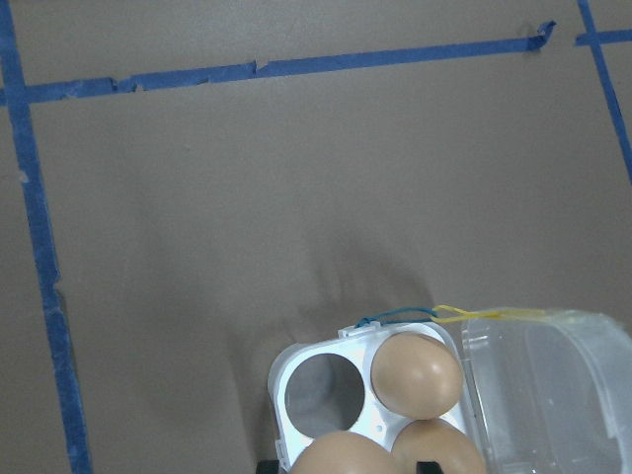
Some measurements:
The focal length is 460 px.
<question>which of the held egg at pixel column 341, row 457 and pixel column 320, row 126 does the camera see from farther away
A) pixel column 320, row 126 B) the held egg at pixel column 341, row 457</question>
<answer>A</answer>
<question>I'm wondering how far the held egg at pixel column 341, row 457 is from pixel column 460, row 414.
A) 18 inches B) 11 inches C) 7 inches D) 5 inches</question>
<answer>D</answer>
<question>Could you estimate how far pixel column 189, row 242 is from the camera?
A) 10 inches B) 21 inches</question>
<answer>A</answer>
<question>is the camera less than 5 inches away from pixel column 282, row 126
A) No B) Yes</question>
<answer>A</answer>
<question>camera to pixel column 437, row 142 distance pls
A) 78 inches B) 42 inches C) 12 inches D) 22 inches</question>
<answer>C</answer>
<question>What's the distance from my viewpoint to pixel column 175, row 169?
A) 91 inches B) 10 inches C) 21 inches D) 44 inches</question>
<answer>B</answer>
